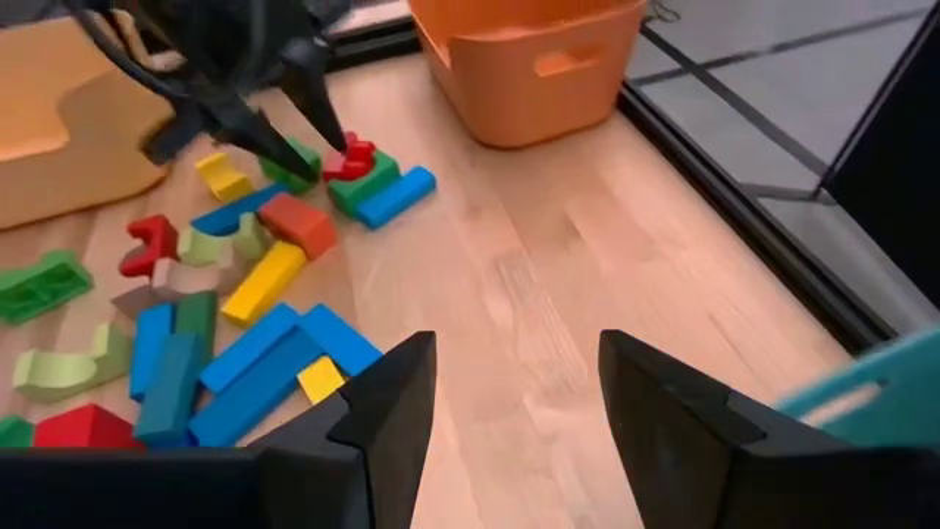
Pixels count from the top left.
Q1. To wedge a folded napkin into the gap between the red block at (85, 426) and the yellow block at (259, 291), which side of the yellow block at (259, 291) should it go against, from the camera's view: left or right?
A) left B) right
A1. A

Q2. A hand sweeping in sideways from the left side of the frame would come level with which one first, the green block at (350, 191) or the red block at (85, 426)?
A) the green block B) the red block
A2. B

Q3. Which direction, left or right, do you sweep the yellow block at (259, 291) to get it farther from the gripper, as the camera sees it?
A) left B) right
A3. A

